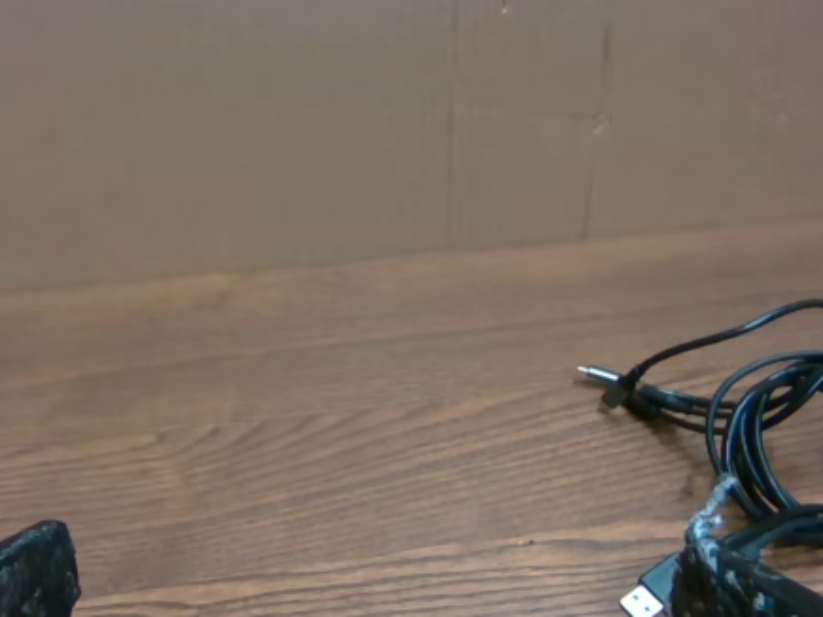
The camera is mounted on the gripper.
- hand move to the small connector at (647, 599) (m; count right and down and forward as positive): 0.106, 0.126, 0.102
